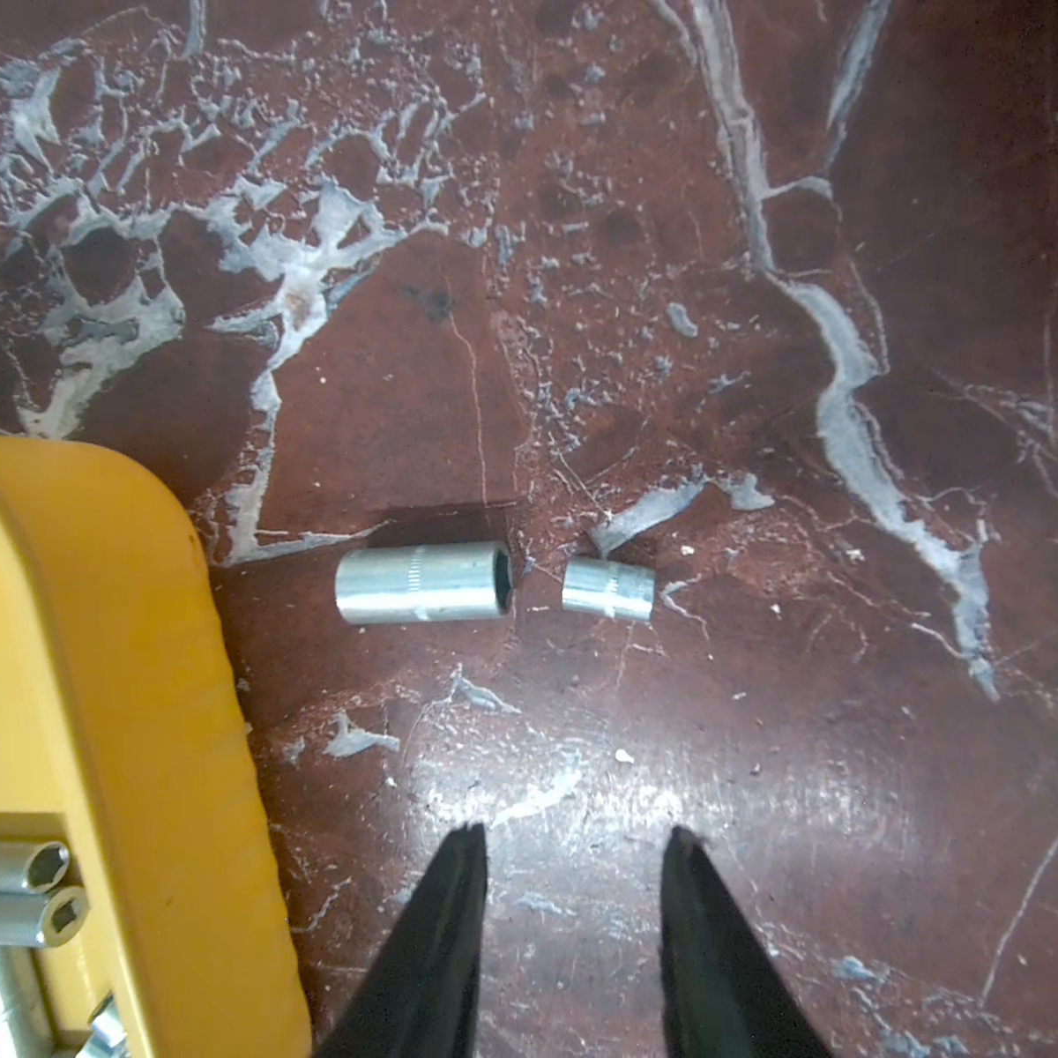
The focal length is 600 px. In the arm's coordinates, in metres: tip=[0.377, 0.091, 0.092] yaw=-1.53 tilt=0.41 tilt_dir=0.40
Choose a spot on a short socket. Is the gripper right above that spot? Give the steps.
Short socket: pixel (609, 591)
Going straight down, the gripper lands at: (611, 683)
Error right in the image ≈ 0.001 m
Error up in the image ≈ 0.029 m
Image right, in the arm's axes = (cos(yaw), sin(yaw)) = (cos(-1.53), sin(-1.53)) = (0.041, -0.999)
Image up, in the arm's axes = (-sin(yaw), cos(yaw)) = (0.999, 0.041)
Move = error right * image right + error up * image up = 0.001 * (0.041, -0.999) + 0.029 * (0.999, 0.041) = (0.029, 0.000) m
Target = tip + move = (0.377, 0.091) + (0.029, 0.000) = (0.406, 0.091) m
Distance to move = sqrt(0.029^2 + 0.000^2) = 0.029 m
Lined up (within 0.02 m)? 0.029 >= 0.02, so no
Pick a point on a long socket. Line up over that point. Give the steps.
Long socket: pixel (423, 583)
Going straight down, the gripper lands at: (611, 683)
Error right in the image ≈ -0.049 m
Error up in the image ≈ 0.030 m
Image right, in the arm's axes = (cos(yaw), sin(yaw)) = (cos(-1.53), sin(-1.53)) = (0.041, -0.999)
Image up, in the arm's axes = (-sin(yaw), cos(yaw)) = (0.999, 0.041)
Move = error right * image right + error up * image up = -0.049 * (0.041, -0.999) + 0.030 * (0.999, 0.041) = (0.028, 0.050) m
Target = tip + move = (0.377, 0.091) + (0.028, 0.050) = (0.405, 0.141) m
Distance to move = sqrt(0.028^2 + 0.050^2) = 0.057 m
Already lined up (within 0.02 m)? 0.057 >= 0.02, so no
